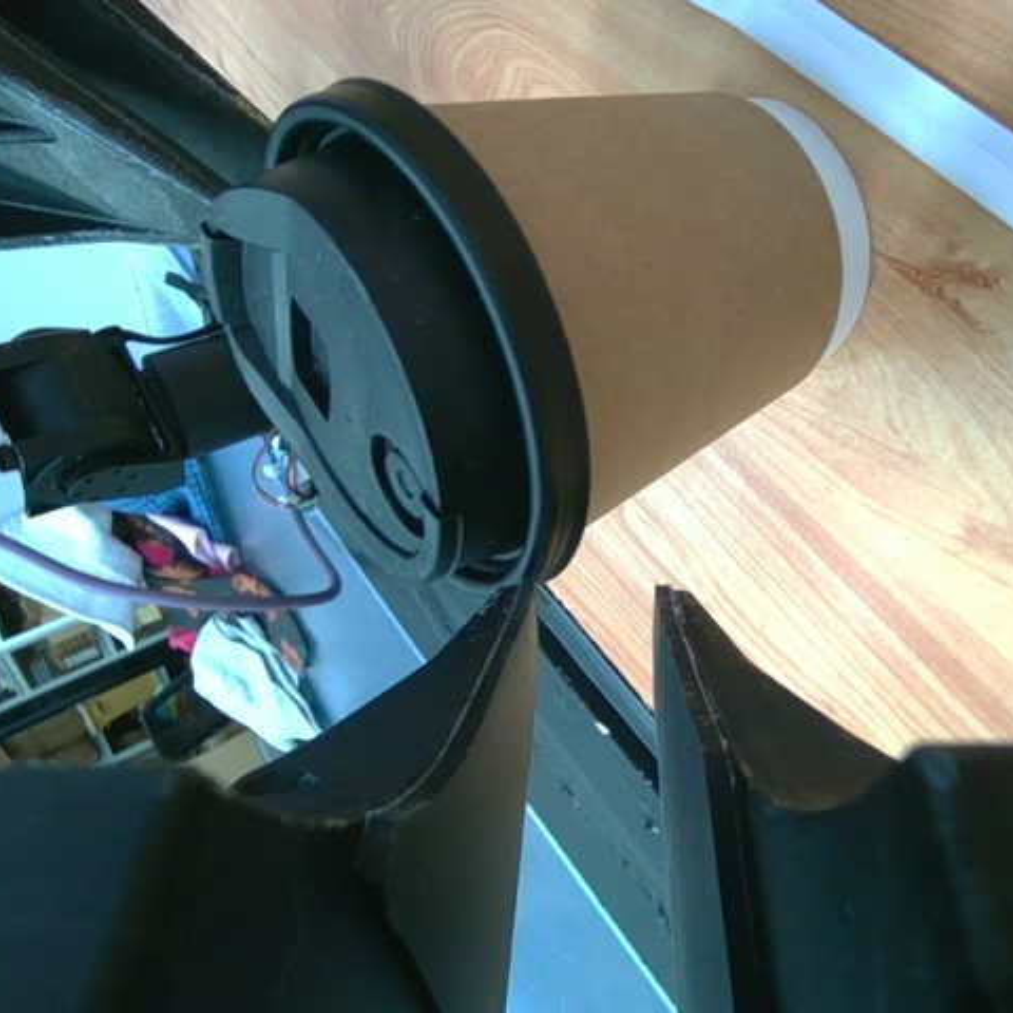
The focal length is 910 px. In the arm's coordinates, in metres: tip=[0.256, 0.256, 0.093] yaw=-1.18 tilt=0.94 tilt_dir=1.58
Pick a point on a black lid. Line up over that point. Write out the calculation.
Black lid: pixel (383, 304)
Going straight down, the gripper lands at: (907, 445)
Offset right in the picture ≈ -0.021 m
Offset up in the picture ≈ 0.051 m
Picture right, in the arm's axes = (cos(yaw), sin(yaw)) = (cos(-1.18), sin(-1.18)) = (0.381, -0.925)
Picture up, in the arm's axes = (-sin(yaw), cos(yaw)) = (0.925, 0.381)
Move = offset right × picture right + offset up × picture up = -0.021 × (0.381, -0.925) + 0.051 × (0.925, 0.381) = (0.039, 0.039) m
Target = tip + move = (0.256, 0.256) + (0.039, 0.039) = (0.295, 0.295) m
Length of the move = √(0.039² + 0.039²) = 0.055 m
Lined up before moving (within 0.02 m)? 0.055 ≥ 0.02, so no
